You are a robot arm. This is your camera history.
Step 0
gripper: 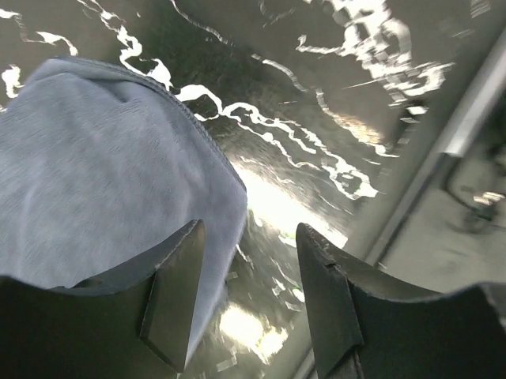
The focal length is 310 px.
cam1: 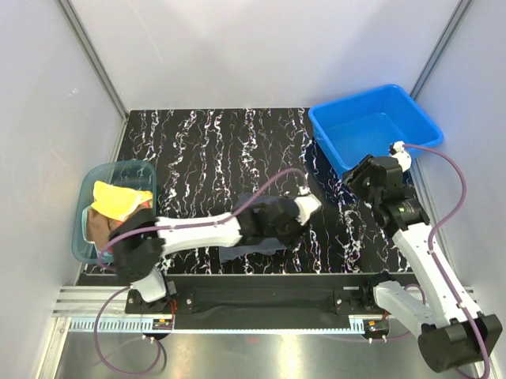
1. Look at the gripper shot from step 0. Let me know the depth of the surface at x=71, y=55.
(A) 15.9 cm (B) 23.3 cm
(B)
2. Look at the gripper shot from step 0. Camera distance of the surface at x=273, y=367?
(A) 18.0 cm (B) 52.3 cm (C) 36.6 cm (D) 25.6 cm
(D)
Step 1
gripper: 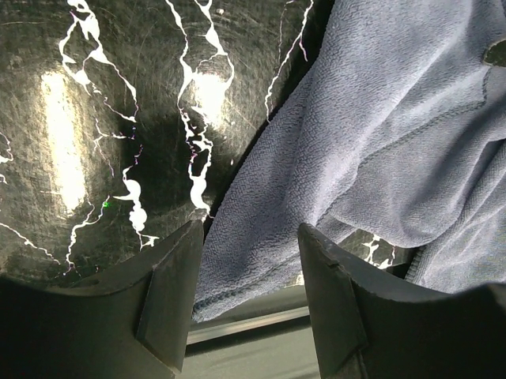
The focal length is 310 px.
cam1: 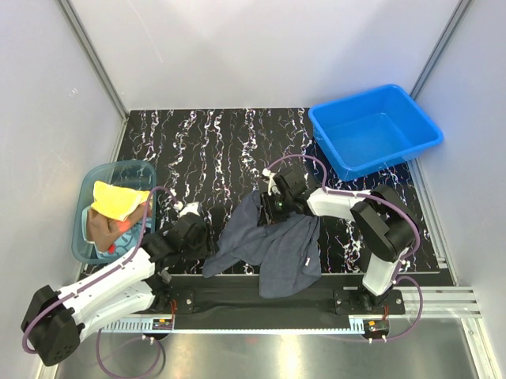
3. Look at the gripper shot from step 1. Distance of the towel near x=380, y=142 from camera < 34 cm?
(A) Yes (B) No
(A)
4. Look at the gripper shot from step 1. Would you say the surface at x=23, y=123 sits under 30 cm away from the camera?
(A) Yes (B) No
(A)
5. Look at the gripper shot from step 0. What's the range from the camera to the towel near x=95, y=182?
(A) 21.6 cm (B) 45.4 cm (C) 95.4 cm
(A)
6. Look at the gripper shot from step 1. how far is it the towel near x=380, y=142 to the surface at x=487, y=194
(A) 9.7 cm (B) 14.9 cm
(A)
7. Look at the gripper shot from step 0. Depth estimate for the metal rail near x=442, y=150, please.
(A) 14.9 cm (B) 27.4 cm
(B)
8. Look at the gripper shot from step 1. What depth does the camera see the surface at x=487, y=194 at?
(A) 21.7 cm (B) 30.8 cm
(A)
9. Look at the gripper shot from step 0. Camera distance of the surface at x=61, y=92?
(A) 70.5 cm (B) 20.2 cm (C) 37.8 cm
(B)
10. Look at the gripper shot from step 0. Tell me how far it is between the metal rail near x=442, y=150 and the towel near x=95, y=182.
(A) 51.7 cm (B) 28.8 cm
(B)
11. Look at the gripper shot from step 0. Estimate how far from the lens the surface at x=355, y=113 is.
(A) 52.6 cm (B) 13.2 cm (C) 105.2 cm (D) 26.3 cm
(D)
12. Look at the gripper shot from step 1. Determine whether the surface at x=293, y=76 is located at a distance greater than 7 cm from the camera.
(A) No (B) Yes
(B)
